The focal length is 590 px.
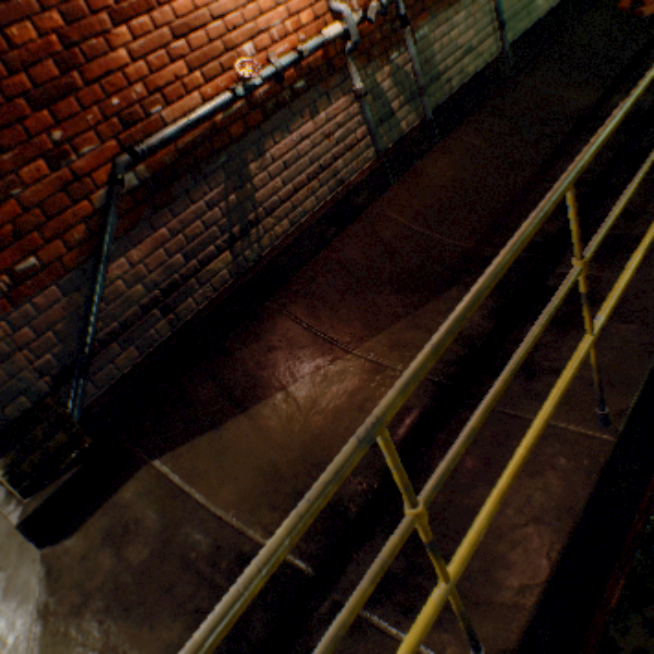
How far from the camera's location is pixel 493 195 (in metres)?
4.64

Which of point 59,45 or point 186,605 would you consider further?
point 59,45

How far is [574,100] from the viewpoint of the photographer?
555 cm

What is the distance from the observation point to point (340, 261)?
13.7ft

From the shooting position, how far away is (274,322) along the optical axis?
3826 millimetres

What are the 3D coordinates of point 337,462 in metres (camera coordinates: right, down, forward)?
(0.02, 0.32, 1.41)

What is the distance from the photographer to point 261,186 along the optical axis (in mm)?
3933

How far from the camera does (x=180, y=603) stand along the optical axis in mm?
2698

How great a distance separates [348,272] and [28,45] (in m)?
2.28

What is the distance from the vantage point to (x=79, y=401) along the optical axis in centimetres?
314

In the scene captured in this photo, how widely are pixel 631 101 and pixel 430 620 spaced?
7.08 ft

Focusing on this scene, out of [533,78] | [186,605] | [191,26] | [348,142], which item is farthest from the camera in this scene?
[533,78]

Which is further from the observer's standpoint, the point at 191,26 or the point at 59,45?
the point at 191,26

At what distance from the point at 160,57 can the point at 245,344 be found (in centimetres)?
173

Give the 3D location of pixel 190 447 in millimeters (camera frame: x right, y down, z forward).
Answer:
(-763, 668, 3282)

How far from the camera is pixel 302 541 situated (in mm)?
2766

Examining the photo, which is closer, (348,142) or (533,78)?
(348,142)

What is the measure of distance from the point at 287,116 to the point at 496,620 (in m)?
3.23

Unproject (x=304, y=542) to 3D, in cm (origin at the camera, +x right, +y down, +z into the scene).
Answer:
(-11, 100, 275)

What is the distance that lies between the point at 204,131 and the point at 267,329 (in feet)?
4.20

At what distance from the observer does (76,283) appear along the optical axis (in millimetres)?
3129

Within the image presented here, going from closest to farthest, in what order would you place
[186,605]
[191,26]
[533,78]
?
[186,605] < [191,26] < [533,78]

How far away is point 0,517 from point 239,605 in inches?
105
